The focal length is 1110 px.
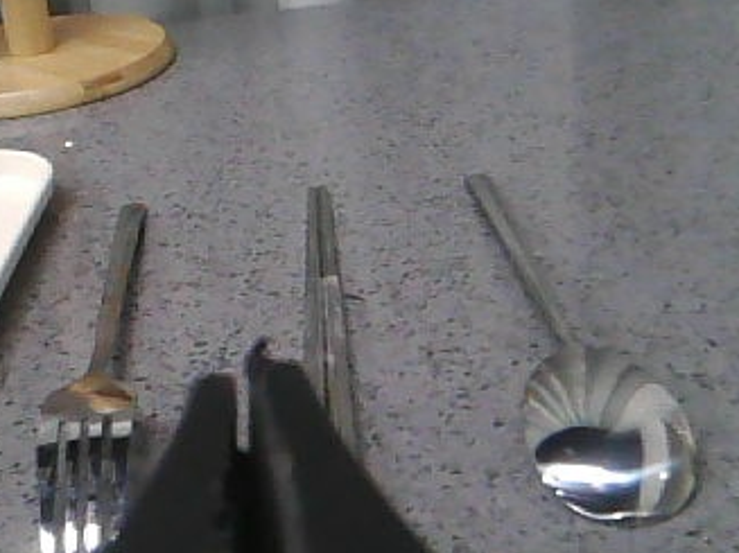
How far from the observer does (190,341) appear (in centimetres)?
32.7

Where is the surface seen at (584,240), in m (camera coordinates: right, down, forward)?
(0.068, -0.012, 0.370)

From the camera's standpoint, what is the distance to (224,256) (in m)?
0.373

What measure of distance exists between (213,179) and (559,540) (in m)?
0.224

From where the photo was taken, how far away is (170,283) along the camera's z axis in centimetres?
35.9

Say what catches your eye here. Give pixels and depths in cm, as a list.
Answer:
- chopsticks [326, 287]: 34.8 cm
- fork [98, 402]: 27.4 cm
- spoon [577, 380]: 30.2 cm

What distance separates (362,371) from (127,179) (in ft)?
0.554

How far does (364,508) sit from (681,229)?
0.304 meters

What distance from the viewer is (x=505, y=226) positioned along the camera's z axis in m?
0.377

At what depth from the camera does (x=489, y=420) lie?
28.9cm

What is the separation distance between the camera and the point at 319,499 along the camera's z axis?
8.8 centimetres

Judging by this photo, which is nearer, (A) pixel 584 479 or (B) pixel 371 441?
(A) pixel 584 479

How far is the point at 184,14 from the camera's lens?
65.4 centimetres

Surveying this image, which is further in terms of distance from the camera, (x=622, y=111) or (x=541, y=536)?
(x=622, y=111)

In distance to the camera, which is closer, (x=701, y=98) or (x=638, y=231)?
(x=638, y=231)

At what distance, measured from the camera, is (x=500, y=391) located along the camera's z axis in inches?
11.79

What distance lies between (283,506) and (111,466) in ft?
0.586

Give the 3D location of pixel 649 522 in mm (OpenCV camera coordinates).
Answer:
(59, 52, 256)
